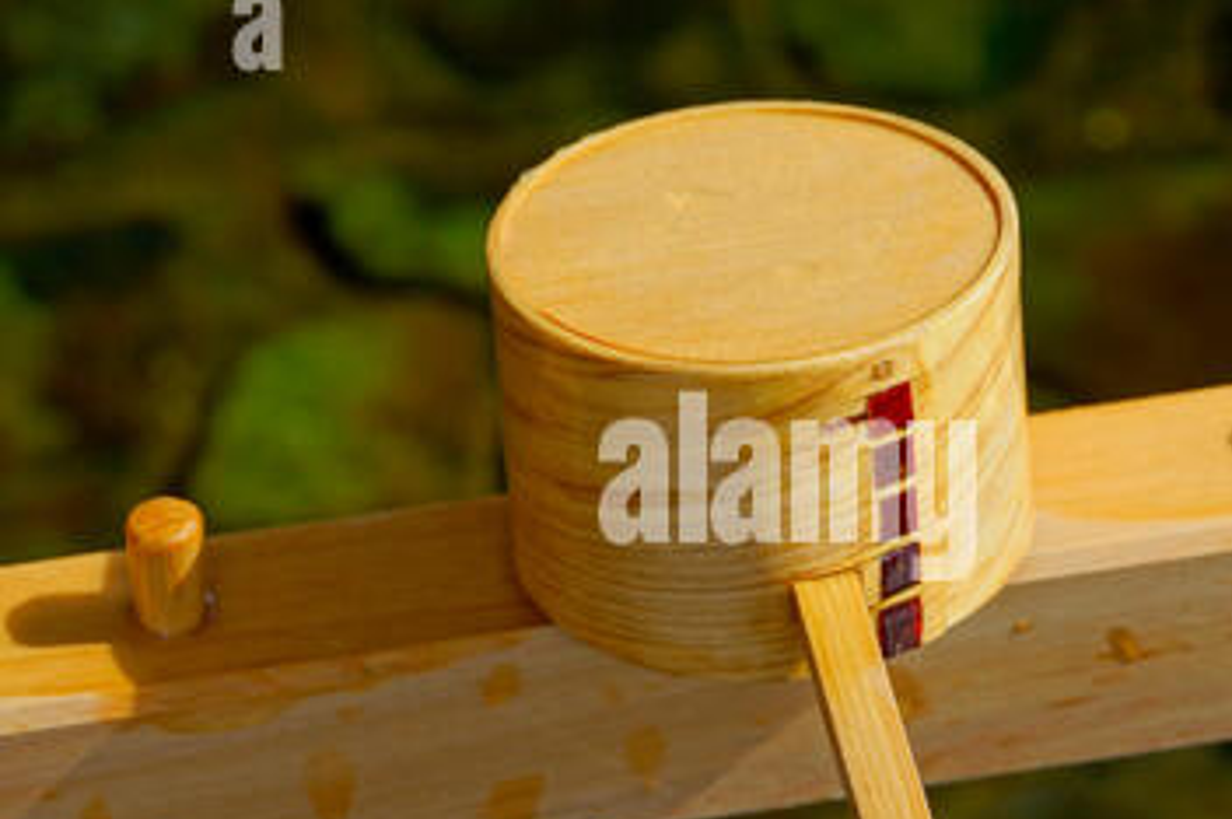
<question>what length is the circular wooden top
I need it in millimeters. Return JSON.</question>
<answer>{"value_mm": 93}</answer>
